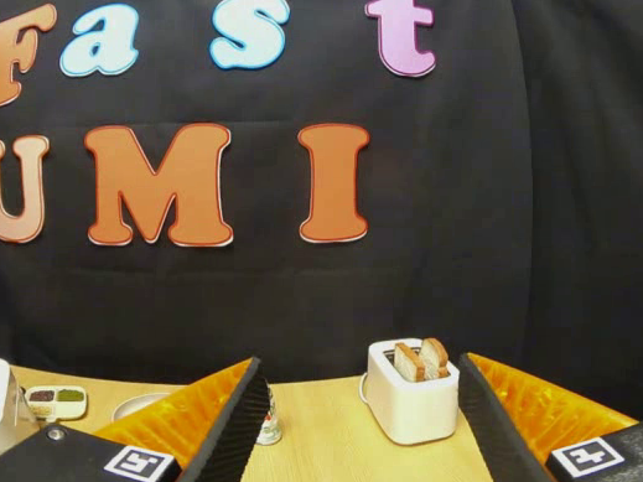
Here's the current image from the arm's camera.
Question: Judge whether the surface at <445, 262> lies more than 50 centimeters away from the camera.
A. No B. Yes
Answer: B

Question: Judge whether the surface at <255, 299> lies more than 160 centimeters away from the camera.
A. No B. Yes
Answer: A

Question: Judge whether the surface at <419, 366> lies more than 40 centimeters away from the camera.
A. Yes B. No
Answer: A

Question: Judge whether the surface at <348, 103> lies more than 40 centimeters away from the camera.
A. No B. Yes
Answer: B

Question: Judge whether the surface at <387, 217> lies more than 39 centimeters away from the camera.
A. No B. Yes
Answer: B

